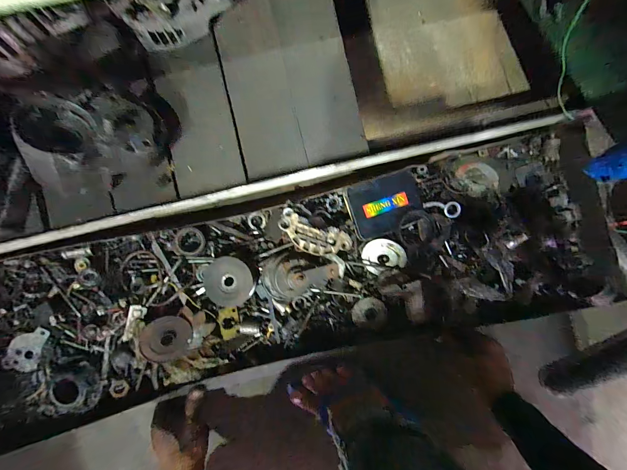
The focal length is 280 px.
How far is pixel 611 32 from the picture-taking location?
1.058ft

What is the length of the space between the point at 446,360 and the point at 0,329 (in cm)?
76.6

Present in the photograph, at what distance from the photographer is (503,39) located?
53.3 centimetres

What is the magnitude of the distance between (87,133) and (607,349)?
2.856 ft

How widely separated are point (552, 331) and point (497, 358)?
0.18 metres

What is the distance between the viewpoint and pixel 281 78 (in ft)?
1.28

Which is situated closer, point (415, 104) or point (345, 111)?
point (345, 111)

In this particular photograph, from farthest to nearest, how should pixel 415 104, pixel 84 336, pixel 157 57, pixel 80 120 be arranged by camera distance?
pixel 415 104 → pixel 84 336 → pixel 157 57 → pixel 80 120

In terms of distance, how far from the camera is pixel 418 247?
1.612 feet

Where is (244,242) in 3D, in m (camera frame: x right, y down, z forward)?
(-0.118, 0.013, 0.479)

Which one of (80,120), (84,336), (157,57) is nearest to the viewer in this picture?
(80,120)

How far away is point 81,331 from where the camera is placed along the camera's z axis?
0.45 meters

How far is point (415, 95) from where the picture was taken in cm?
52.4

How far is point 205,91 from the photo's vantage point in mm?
389

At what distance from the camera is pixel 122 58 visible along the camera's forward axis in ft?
1.21

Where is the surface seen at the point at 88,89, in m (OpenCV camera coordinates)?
(-0.290, -0.187, 0.357)

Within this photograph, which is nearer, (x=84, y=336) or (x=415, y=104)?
(x=84, y=336)

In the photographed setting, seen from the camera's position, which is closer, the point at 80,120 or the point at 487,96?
the point at 80,120

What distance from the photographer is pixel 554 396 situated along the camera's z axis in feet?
1.67

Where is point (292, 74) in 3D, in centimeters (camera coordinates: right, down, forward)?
(-2.9, -22.4, 38.9)

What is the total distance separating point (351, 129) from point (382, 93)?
0.19 meters

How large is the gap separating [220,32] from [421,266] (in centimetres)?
47.9

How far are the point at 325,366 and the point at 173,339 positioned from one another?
25.3 centimetres
